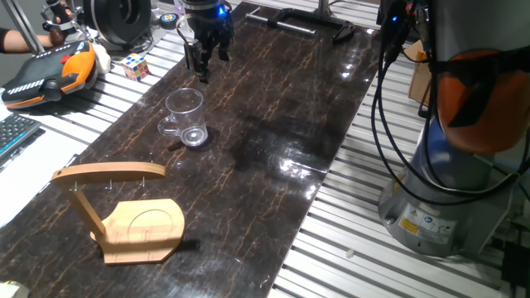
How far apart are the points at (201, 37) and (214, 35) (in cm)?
4.0
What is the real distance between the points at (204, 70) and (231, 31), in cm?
11.5
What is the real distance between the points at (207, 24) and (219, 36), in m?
0.068
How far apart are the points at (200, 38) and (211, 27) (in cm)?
3.1
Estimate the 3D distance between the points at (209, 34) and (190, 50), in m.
0.058
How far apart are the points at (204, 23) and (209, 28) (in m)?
0.014
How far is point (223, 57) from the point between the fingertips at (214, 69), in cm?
4.3
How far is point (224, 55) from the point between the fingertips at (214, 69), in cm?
4.4
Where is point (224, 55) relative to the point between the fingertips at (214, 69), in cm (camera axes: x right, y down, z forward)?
2.0, -3.6, 1.6
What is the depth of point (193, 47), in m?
0.718
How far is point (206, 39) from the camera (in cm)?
74.6
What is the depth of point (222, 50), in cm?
84.4
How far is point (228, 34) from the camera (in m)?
0.829
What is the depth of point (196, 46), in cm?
72.0
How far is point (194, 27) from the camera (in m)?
0.724
